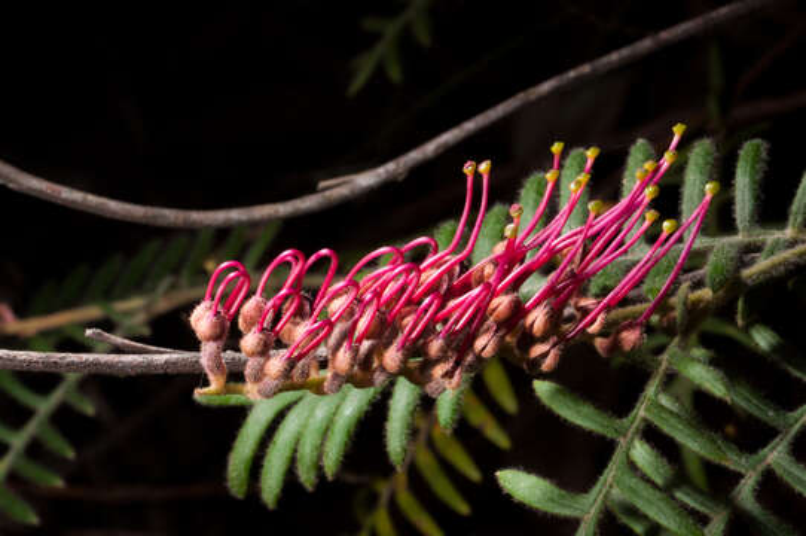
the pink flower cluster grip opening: 2.3 centimeters.
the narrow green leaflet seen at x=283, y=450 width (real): 0.3 centimeters.
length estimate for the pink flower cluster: 5.5 centimeters.
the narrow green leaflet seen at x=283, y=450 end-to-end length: 1.5 centimeters.
